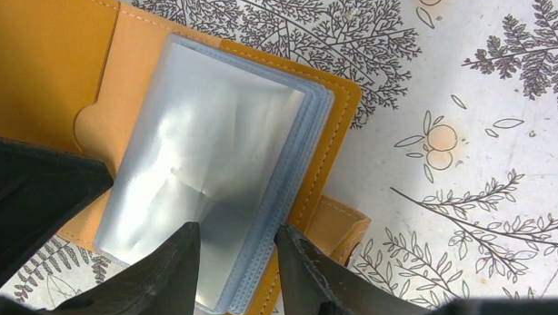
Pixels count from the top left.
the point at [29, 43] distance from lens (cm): 15.1
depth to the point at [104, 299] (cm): 7.3
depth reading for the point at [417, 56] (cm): 15.3
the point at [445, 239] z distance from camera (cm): 14.7
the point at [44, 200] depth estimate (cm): 13.6
